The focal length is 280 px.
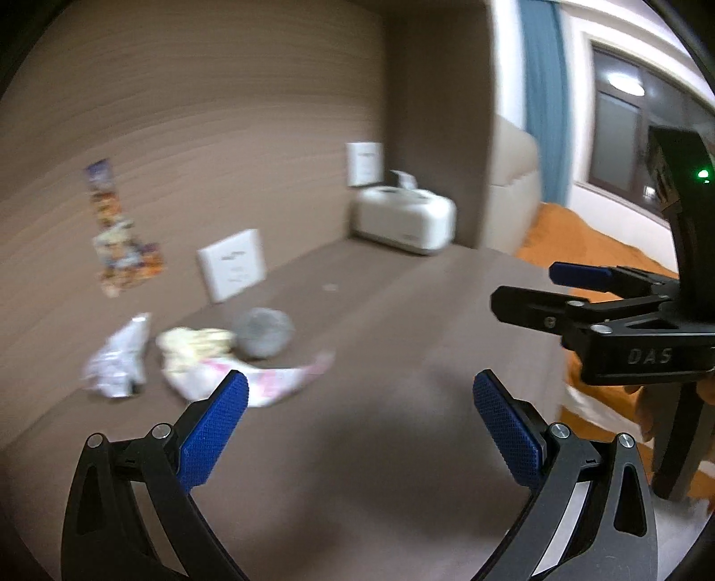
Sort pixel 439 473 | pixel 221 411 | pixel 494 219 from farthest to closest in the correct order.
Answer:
pixel 494 219 → pixel 439 473 → pixel 221 411

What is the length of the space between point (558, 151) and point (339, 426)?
2430 millimetres

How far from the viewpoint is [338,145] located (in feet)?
1.400

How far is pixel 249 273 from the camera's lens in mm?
387

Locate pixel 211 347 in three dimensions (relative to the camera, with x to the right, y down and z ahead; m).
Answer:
(-0.149, 0.050, 0.249)

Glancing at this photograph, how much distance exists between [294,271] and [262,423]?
26.5 centimetres

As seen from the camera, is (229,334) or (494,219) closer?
(229,334)

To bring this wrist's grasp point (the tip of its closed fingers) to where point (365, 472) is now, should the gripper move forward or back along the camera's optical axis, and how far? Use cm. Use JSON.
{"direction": "forward", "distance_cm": 5.0}

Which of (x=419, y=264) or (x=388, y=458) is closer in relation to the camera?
(x=388, y=458)

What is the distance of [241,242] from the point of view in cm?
35.9

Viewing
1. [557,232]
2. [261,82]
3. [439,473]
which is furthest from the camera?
[557,232]

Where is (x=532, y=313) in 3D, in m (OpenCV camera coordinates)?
(0.078, 0.007, 0.106)

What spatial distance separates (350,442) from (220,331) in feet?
0.603

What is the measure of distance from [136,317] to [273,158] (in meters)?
0.290

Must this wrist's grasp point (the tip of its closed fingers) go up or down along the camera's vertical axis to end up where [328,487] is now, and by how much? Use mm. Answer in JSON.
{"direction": "down", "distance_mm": 106}

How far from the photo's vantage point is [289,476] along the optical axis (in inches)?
6.93

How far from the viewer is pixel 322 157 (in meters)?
0.413

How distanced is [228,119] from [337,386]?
1.130 feet

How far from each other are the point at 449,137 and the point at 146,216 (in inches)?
19.47

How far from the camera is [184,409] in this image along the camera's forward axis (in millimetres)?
218

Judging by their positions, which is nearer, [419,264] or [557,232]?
[419,264]

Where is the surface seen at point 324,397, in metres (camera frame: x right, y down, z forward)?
(-0.031, 0.091, 0.241)

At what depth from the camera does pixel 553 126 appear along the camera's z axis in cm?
142.8

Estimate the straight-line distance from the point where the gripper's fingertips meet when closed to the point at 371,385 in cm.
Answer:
13.1

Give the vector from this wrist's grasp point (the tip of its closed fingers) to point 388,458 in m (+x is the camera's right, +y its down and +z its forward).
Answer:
(0.024, 0.091, 0.060)

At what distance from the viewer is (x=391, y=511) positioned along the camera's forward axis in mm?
152

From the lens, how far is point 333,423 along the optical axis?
219 millimetres
